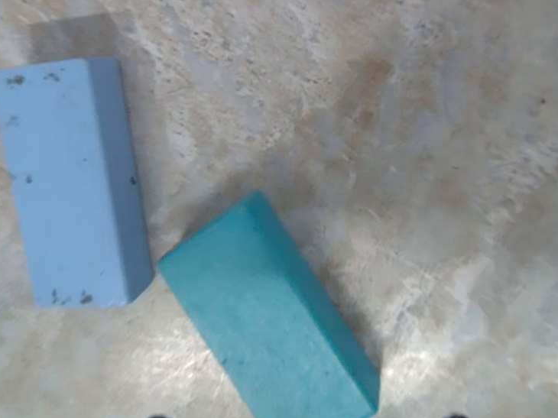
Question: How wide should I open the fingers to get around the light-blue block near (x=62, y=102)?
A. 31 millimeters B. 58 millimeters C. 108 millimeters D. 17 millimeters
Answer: A. 31 millimeters

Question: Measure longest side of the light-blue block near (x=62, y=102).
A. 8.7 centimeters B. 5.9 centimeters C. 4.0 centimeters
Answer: B. 5.9 centimeters

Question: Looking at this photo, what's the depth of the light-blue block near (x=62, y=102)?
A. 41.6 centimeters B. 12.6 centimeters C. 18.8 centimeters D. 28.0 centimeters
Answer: B. 12.6 centimeters

